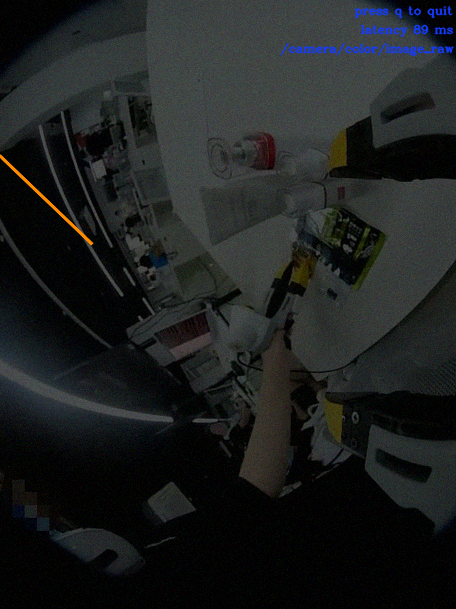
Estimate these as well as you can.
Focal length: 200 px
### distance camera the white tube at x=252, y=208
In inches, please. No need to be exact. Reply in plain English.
About 7 in.

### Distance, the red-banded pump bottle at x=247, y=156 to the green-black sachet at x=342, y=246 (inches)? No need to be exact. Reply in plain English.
I get 8 in.

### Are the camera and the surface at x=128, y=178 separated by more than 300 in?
no

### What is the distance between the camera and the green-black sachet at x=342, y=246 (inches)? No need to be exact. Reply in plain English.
The depth is 10 in.

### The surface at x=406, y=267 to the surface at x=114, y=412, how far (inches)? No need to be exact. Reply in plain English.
roughly 125 in

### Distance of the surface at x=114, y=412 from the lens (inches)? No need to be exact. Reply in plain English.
The depth is 80 in.

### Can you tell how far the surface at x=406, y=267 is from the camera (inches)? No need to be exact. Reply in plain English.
Around 7 in.

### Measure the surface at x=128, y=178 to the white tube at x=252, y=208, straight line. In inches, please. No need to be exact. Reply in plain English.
Best guess: 205 in.

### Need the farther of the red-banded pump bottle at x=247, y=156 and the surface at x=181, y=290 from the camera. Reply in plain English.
It would be the surface at x=181, y=290.

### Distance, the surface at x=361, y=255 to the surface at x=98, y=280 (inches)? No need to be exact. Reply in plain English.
Looks like 211 in.

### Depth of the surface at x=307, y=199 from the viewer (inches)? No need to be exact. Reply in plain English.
Somewhere near 6 in.

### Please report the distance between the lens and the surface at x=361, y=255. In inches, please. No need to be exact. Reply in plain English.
10 in.

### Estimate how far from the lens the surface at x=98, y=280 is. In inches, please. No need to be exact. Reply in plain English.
About 163 in.

